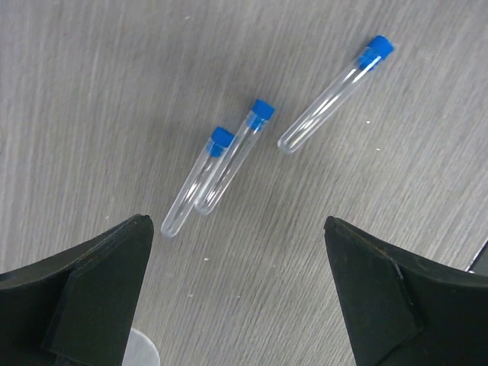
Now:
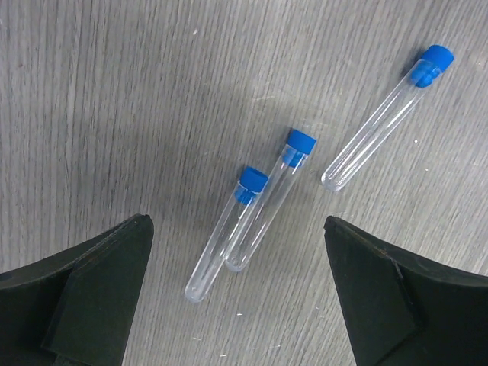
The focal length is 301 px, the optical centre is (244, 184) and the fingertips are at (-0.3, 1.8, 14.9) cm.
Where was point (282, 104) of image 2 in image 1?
[251, 78]
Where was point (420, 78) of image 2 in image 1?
[364, 62]
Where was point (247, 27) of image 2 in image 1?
[227, 15]
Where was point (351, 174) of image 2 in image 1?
[303, 140]
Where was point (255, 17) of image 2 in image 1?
[233, 8]
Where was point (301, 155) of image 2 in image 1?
[260, 120]
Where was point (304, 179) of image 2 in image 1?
[263, 141]
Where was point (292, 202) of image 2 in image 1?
[255, 162]
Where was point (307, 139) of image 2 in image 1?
[267, 108]
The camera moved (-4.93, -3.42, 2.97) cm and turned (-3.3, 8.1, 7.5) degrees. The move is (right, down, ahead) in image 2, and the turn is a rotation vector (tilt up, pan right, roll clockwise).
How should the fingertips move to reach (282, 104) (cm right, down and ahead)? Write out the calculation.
In image 1: (251, 78)
Lens distortion: small
Without the rotation = (251, 78) rotated by (3.3, -8.1, -7.5) degrees = (192, 60)
Shift in x = 192 - 282 = -90 px
Pixels from centre = 192 - 244 = -52 px
Depth = (focal length * move right - pixels from centre * move ahead) / shift = (301 * (-4.93) - (-52) * 2.97) / (-90) = (-1483.93 - (-154.44)) / (-90) = -1329.49 / (-90) = 14.8 cm
Right of the camera = (x - centre x) * depth / focal length = (282 - 244) * 14.8 / 301 = 1.9 cm
Down from the camera = (y - centre y) * depth / focal length = (104 - 184) * 14.8 / 301 = -3.9 cm
From the fingertips = (right, down, depth) - fingertips = (1.9, -3.9, 14.8) - (-0.3, 1.8, 14.9) = (2.2, -5.7, -0.1) cm
Would closing now pinch that exact spot? no
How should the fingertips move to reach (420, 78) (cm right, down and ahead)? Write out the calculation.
In image 1: (364, 62)
Lens distortion: small
Without the rotation = (364, 62) rotated by (3.3, -8.1, -7.5) degrees = (302, 35)
Shift in x = 302 - 420 = -118 px
Pixels from centre = 302 - 244 = 58 px
Depth = (focal length * move right - pixels from centre * move ahead) / shift = (301 * (-4.93) - 58 * 2.97) / (-118) = (-1483.93 - 172.26) / (-118) = -1656.19 / (-118) = 14.0 cm
Right of the camera = (x - centre x) * depth / focal length = (420 - 244) * 14.0 / 301 = 8.2 cm
Down from the camera = (y - centre y) * depth / focal length = (78 - 184) * 14.0 / 301 = -4.9 cm
From the fingertips = (right, down, depth) - fingertips = (8.2, -4.9, 14.0) - (-0.3, 1.8, 14.9) = (8.5, -6.7, -0.9) cm
Would closing now pinch that exact spot? no
